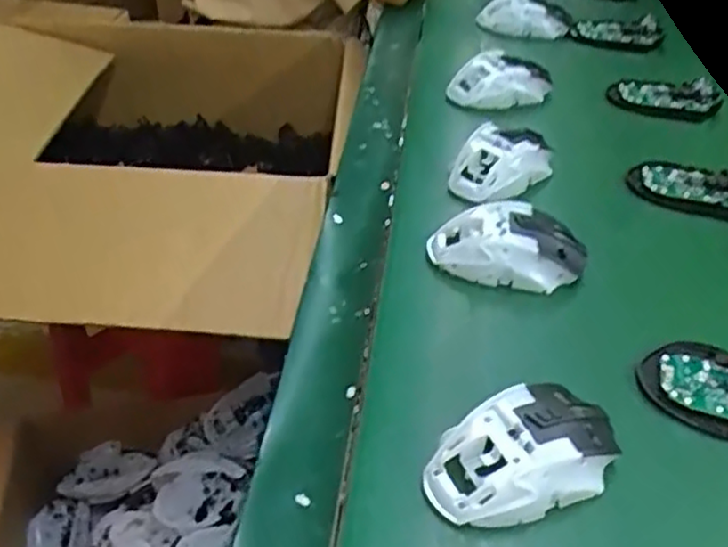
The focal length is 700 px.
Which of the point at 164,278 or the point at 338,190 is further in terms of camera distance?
the point at 164,278

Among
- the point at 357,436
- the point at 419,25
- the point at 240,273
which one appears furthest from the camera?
the point at 419,25

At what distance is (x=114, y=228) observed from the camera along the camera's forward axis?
972 mm

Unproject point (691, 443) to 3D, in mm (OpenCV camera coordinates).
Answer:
(201, 104, 430)

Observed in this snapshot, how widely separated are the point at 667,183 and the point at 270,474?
0.44m

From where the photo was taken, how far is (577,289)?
52.4cm

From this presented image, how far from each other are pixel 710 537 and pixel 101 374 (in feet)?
3.73

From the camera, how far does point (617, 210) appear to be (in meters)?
0.60

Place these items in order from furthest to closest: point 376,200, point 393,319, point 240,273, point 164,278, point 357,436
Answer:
point 164,278 → point 240,273 → point 376,200 → point 393,319 → point 357,436

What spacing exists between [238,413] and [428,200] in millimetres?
400

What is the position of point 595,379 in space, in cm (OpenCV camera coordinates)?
(15.5, 7.1, 46.9)

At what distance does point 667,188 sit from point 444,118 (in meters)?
0.22

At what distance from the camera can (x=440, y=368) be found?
0.47 meters

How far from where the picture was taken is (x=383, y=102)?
0.72 m

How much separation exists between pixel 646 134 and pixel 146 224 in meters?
0.62

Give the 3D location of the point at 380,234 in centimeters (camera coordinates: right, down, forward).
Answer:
(1.3, -3.1, 56.6)

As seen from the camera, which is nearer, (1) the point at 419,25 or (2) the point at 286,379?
(2) the point at 286,379

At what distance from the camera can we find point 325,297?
492mm

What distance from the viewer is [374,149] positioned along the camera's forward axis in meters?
0.66

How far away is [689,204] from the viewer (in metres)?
0.61

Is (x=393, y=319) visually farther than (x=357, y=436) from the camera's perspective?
Yes

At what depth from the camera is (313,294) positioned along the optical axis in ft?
1.62

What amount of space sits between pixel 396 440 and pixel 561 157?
0.35 metres
